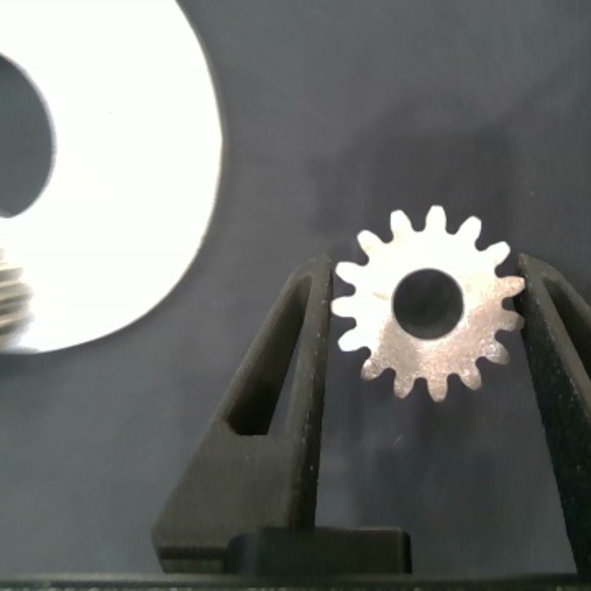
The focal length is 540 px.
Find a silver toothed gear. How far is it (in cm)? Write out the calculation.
Position in the image: (437, 358)
Opposite edges: (420, 376), (437, 208)
Size in the image = √((437 − 420)² + (376 − 208)²) = 169 px
Actual size ≈ 3.5 cm
Distance from the camera = focal length × actual size / size in the image = 540 × 3.5 / 169 = 11.2 cm
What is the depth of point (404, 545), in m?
0.060
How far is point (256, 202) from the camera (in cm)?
16.4
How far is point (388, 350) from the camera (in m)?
0.112
